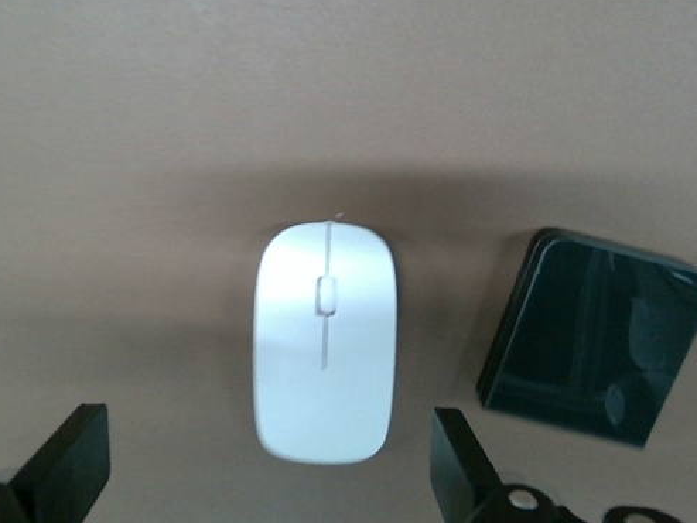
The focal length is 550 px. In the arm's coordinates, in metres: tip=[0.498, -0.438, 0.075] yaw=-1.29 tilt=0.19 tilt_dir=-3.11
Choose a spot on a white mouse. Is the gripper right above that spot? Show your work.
White mouse: at (325, 341)
Where the gripper would land: (287, 323)
Error right in the picture ≈ 0.015 m
Error up in the picture ≈ -0.009 m
Picture right, in the arm's axes = (cos(yaw), sin(yaw)) = (cos(-1.29), sin(-1.29)) = (0.277, -0.961)
Picture up, in the arm's axes = (-sin(yaw), cos(yaw)) = (0.961, 0.277)
Move = error right × picture right + error up × picture up = 0.015 × (0.277, -0.961) + (-0.009) × (0.961, 0.277) = (-0.004, -0.017) m
Target = tip + move = (0.498, -0.438) + (-0.004, -0.017) = (0.494, -0.455) m
Distance to move = √((-0.004)² + (-0.017)²) = 0.017 m
Lined up (within 0.02 m)? 0.017 < 0.02, so yes
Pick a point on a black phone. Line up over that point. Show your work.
Black phone: at (594, 339)
Where the gripper would land: (287, 323)
Error right in the picture ≈ 0.129 m
Error up in the picture ≈ -0.012 m
Picture right, in the arm's axes = (cos(yaw), sin(yaw)) = (cos(-1.29), sin(-1.29)) = (0.277, -0.961)
Picture up, in the arm's axes = (-sin(yaw), cos(yaw)) = (0.961, 0.277)
Move = error right × picture right + error up × picture up = 0.129 × (0.277, -0.961) + (-0.012) × (0.961, 0.277) = (0.024, -0.127) m
Target = tip + move = (0.498, -0.438) + (0.024, -0.127) = (0.522, -0.565) m
Distance to move = √(0.024² + (-0.127)²) = 0.129 m
Lined up before moving (within 0.02 m)? 0.129 ≥ 0.02, so no
